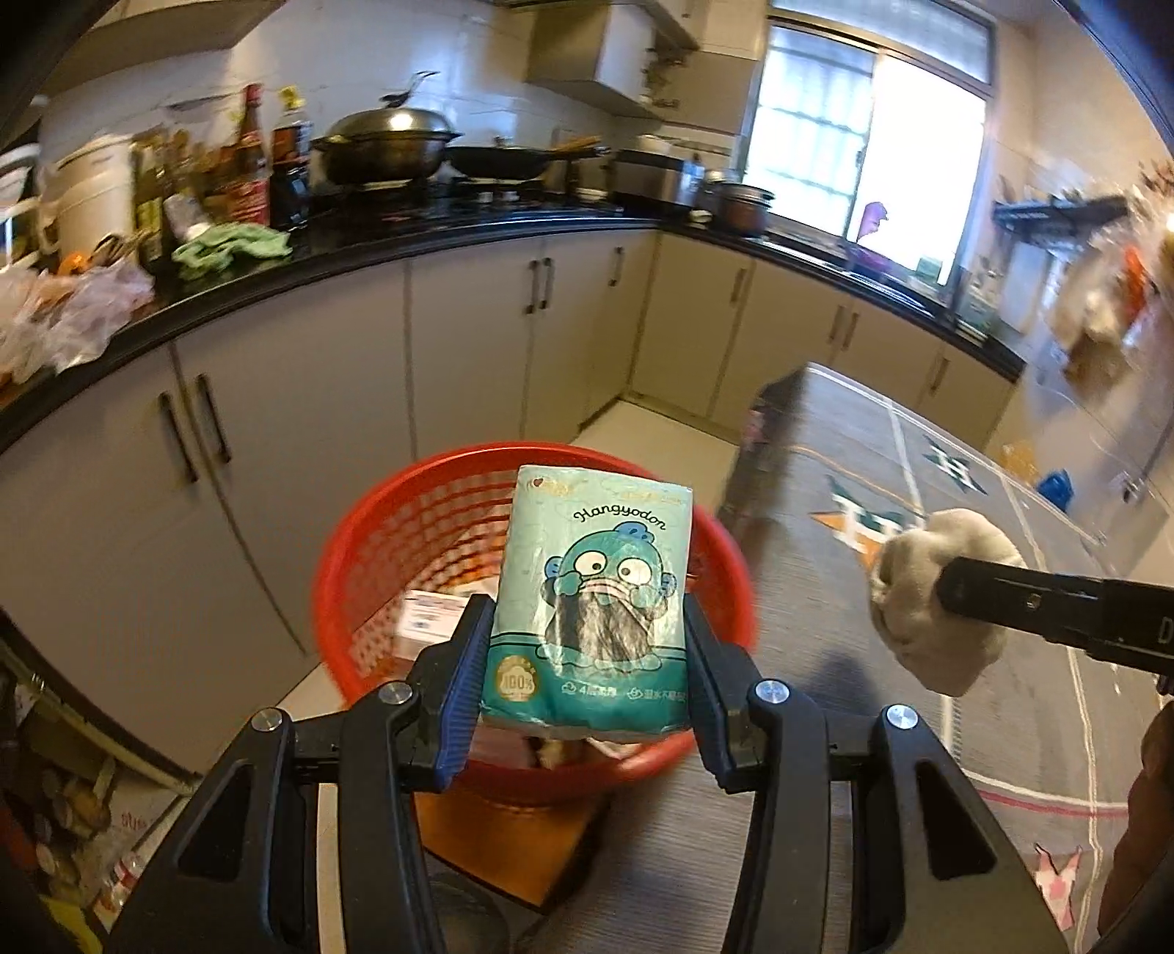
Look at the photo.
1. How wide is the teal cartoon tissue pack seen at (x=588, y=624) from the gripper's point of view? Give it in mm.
The physical width of the teal cartoon tissue pack seen at (x=588, y=624) comes out to 44 mm.
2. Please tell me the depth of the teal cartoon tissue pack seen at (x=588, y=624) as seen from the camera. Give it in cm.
Measured from the camera, the teal cartoon tissue pack seen at (x=588, y=624) is 10.0 cm away.
